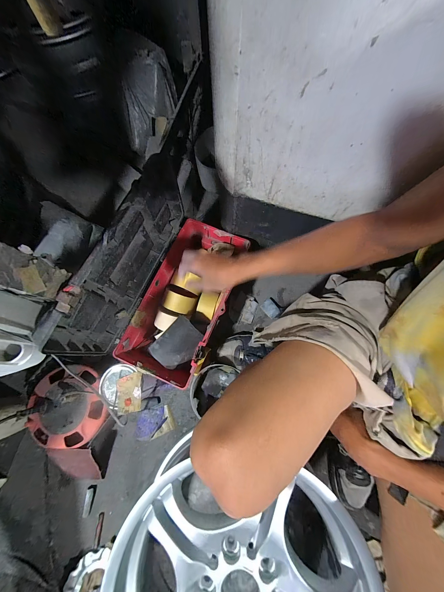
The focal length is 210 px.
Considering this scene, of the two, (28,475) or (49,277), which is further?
(28,475)

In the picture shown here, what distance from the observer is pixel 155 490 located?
40.2 centimetres

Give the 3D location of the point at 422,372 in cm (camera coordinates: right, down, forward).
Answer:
(24.9, 9.5, 26.3)

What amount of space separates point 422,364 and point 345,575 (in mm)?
429

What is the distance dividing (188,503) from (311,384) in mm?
377

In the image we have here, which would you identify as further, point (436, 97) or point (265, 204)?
point (265, 204)

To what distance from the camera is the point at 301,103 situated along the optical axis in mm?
256

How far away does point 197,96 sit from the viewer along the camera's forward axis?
711 millimetres

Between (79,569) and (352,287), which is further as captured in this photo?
(79,569)

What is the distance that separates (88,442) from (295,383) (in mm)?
580

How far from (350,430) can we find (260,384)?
21.8 cm

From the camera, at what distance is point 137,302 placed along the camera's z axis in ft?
1.768

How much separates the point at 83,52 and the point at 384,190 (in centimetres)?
91.6

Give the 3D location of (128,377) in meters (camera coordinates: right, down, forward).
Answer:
(-0.227, 0.198, 0.512)

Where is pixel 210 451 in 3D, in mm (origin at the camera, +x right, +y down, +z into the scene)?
(-11, 152, 208)

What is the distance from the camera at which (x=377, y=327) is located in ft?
1.000

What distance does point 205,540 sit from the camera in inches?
15.41

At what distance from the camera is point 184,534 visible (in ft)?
1.266

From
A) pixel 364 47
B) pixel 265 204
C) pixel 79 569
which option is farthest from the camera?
pixel 79 569

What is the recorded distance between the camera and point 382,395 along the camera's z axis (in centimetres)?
27.9

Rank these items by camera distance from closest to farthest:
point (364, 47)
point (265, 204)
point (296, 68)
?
point (364, 47) → point (296, 68) → point (265, 204)

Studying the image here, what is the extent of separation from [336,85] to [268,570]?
75.6 centimetres

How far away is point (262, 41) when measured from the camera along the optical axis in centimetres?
21.8
